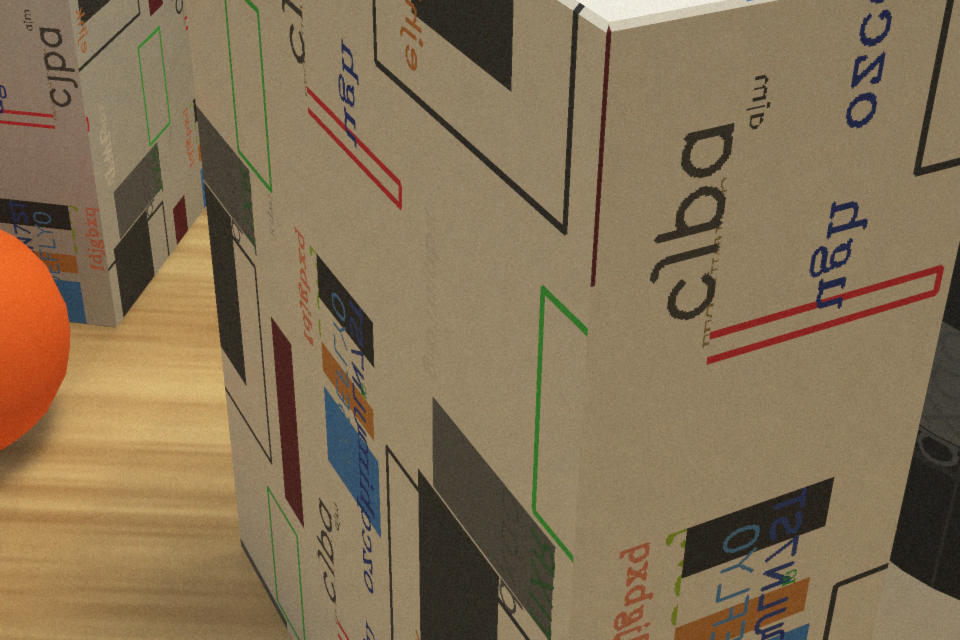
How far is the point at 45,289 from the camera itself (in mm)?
404

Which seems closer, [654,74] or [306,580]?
[654,74]

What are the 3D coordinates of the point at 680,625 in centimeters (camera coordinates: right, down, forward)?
(2.9, 4.5, 21.5)

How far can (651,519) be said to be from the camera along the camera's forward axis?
0.199 meters

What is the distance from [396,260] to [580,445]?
0.187 feet

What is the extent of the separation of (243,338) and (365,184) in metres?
0.107

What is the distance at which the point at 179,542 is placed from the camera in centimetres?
39.1

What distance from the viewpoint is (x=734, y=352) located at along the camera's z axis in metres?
0.190

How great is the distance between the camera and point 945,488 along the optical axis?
308mm

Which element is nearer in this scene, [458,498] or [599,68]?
[599,68]

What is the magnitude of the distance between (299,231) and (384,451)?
0.045 m

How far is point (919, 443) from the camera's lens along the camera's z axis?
31.0 cm

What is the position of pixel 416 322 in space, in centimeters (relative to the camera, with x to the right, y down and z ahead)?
(-1.0, 0.0, 22.8)

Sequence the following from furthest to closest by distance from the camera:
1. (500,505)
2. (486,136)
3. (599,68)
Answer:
(500,505), (486,136), (599,68)

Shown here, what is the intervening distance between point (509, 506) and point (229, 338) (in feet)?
0.485

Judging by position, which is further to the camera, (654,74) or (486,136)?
(486,136)

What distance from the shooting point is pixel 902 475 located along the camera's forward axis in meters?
0.222

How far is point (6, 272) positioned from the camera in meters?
0.393

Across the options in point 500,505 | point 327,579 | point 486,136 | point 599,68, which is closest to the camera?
point 599,68

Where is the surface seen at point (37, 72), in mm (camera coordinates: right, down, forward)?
(-130, -73, 430)

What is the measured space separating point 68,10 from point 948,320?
26.1 centimetres

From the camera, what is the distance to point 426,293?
221 mm

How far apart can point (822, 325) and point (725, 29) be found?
0.050 metres
